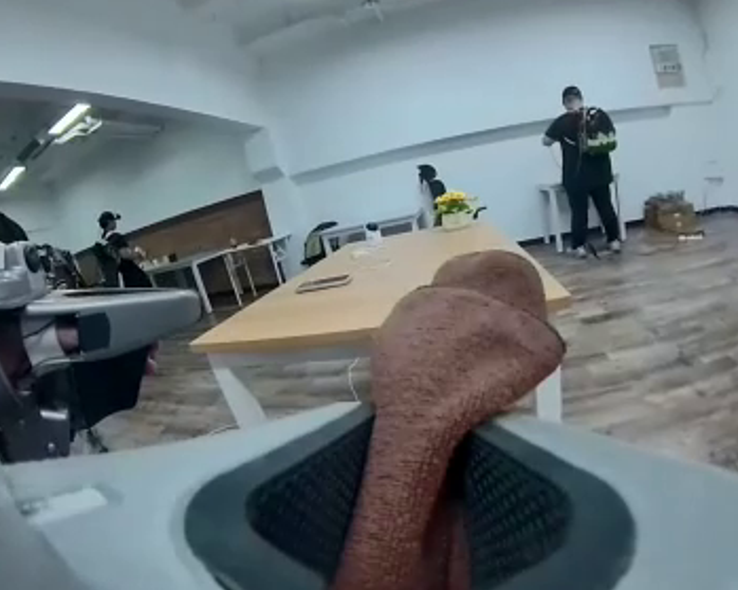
What depth would a depth sensor at the camera report for the table at (347, 299)? Give it in centimetres. Number only.
Answer: 79
What's the depth of the leg at (233, 392) in this frame? Give it in centimetres. Number only.
Answer: 76
For this photo, is pixel (561, 87) or pixel (227, 388) closer to the camera?
Answer: pixel (227, 388)
From this vantage point, how far off is pixel (335, 195)? Give it in centimetres. Number only.
Answer: 386
